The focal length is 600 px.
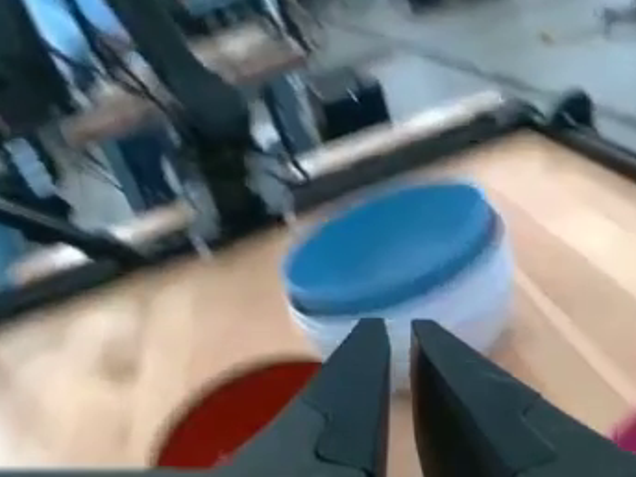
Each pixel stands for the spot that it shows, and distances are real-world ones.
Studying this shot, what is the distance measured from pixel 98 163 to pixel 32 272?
1.478 m

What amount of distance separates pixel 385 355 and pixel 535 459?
0.108 ft

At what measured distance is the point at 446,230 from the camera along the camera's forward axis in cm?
40.3

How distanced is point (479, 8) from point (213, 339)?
5.534m

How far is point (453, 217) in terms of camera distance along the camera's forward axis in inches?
15.83

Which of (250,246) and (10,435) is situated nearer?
(10,435)

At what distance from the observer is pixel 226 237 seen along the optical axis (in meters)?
0.717

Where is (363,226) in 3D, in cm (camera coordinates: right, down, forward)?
(3.4, -0.9, 44.5)

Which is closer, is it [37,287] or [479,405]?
[479,405]

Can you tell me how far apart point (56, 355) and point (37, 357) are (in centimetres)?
2.5

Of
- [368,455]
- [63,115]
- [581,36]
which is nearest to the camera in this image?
[368,455]

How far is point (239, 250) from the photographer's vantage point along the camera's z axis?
69.4 cm

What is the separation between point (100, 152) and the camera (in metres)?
2.131

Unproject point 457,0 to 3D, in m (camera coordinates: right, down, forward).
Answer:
(1.282, -2.166, 5.420)

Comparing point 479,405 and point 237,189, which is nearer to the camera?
point 479,405

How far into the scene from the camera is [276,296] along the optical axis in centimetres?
57.3

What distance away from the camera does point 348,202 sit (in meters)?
0.720

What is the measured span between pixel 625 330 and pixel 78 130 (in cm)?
201.4

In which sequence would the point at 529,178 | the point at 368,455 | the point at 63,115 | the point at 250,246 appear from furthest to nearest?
the point at 63,115
the point at 250,246
the point at 529,178
the point at 368,455

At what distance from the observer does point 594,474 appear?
5.5cm

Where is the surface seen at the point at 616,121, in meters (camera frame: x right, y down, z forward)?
(1.517, -0.596, 2.959)

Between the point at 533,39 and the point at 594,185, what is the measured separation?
4.346 m

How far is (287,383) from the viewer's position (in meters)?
0.357
